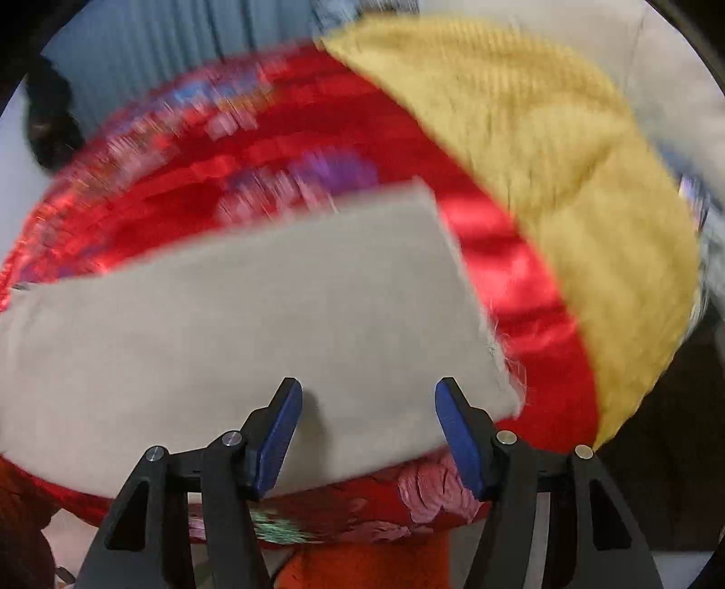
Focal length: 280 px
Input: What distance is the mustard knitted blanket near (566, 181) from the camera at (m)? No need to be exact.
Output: Depth: 0.20 m.
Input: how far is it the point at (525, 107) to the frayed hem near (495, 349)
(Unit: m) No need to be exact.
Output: It comes to 0.39 m.
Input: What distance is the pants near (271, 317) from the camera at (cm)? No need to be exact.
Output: The pants near (271, 317) sits about 15 cm away.
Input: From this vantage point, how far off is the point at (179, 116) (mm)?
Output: That's 443 mm.
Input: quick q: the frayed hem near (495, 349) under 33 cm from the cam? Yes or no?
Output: yes
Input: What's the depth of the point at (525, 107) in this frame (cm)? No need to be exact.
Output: 28 cm from the camera.
